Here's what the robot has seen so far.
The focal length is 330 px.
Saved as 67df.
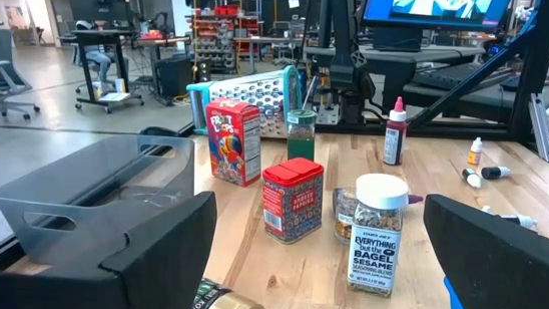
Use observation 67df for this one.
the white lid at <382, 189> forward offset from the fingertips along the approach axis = 17.2 centimetres
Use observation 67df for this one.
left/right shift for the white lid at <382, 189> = right by 7.2 centimetres
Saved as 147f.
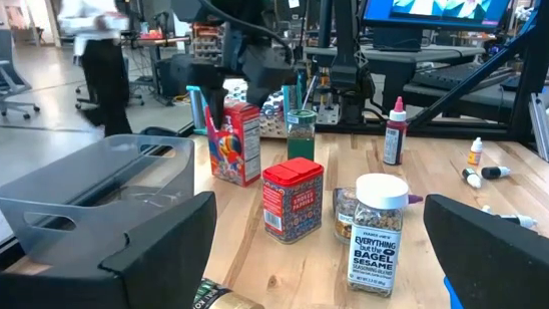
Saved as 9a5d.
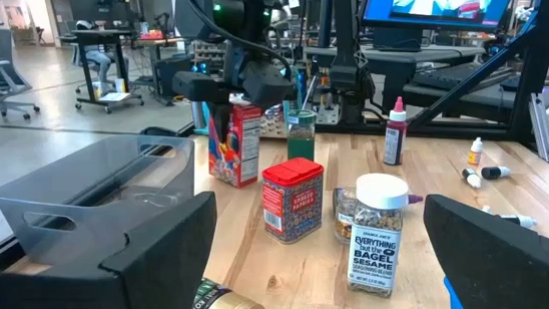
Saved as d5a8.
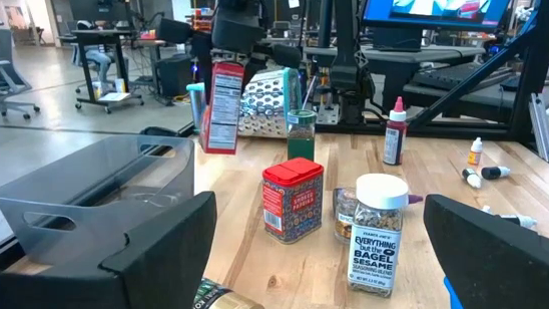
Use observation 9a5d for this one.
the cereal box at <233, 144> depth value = 51.3 centimetres
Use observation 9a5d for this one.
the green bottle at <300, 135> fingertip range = 42.2 centimetres
